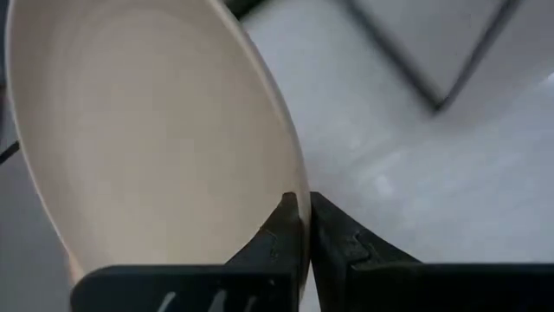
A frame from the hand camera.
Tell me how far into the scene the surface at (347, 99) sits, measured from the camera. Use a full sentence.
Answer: The range from the camera to the surface at (347, 99) is 10.0 inches.
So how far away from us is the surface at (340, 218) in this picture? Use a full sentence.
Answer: The camera is separated from the surface at (340, 218) by 3.1 inches.
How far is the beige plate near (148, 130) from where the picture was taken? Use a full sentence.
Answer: The distance from the camera to the beige plate near (148, 130) is 6.1 inches.
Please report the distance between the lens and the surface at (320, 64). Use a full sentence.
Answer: In camera coordinates, the surface at (320, 64) has a depth of 10.5 inches.
